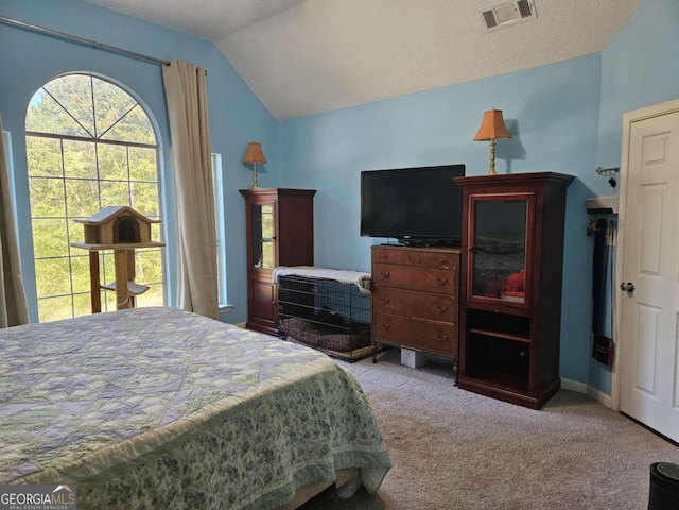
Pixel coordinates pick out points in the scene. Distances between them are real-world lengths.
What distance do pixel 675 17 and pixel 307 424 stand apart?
9.57ft

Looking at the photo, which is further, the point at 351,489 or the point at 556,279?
the point at 556,279

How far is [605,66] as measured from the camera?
2920 millimetres

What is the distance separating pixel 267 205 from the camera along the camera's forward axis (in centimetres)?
461

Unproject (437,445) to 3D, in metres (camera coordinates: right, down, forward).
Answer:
(0.56, 1.09, 2.49)

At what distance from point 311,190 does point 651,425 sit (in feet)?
11.4

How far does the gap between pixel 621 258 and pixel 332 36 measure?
286cm

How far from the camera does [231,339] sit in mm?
2172

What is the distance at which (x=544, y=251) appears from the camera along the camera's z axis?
2.92m

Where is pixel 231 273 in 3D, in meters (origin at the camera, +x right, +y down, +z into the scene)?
(-1.18, 0.20, 4.78)

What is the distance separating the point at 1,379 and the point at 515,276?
113 inches

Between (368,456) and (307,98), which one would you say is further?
(307,98)

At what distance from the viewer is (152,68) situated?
3990 millimetres

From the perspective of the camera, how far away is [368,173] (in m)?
3.99

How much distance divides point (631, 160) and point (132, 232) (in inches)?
132

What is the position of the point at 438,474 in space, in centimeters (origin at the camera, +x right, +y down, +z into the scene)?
(50, 111, 221)

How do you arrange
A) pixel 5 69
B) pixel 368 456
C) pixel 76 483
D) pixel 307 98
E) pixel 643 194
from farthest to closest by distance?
pixel 307 98, pixel 5 69, pixel 643 194, pixel 368 456, pixel 76 483

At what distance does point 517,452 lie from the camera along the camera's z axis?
7.91 feet

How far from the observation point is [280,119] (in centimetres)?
506

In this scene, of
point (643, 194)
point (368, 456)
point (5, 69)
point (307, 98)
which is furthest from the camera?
point (307, 98)

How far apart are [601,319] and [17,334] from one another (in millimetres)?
3565

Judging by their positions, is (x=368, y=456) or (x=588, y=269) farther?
(x=588, y=269)

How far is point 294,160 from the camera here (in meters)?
4.99
